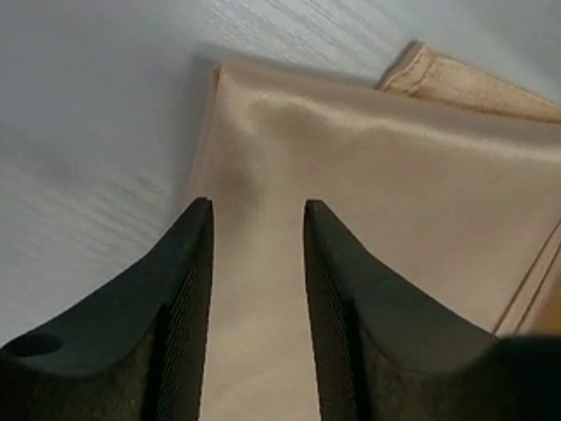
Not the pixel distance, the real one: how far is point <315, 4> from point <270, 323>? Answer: 9.1 centimeters
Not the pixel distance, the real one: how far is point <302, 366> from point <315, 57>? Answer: 9.4 centimeters
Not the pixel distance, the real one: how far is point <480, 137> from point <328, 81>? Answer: 4.6 centimeters
